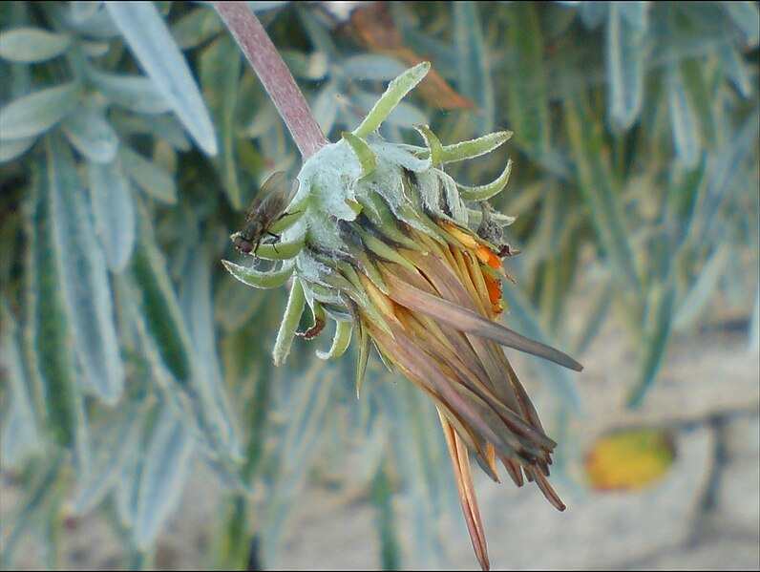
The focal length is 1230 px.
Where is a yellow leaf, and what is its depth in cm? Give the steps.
Location: (629, 458)
Edge pixels: (586, 472), (673, 446)
Apparent size = √((673 − 586)² + (472 − 446)²) = 91 px
Real size ≈ 1.7 cm
Distance = focal length × real size ÷ apparent size = 1230 × 1.7 ÷ 91 = 23.0 cm
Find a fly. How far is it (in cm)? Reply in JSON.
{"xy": [264, 213], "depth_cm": 9.6}
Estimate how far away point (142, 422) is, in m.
0.163
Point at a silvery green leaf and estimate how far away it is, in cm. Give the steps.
Location: (52, 330)
Edge pixels: (38, 170), (81, 465)
Apparent size = √((81 − 38)² + (465 − 170)²) = 298 px
Real size ≈ 3.4 cm
Distance = focal length × real size ÷ apparent size = 1230 × 3.4 ÷ 298 = 14.0 cm
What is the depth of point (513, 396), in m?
0.092
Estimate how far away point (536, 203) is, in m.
0.180
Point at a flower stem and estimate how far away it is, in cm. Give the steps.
Location: (272, 74)
Edge pixels: (228, 2), (316, 151)
Apparent size = √((316 − 228)² + (151 − 2)²) = 173 px
Real size ≈ 1.3 cm
Distance = focal length × real size ÷ apparent size = 1230 × 1.3 ÷ 173 = 9.2 cm
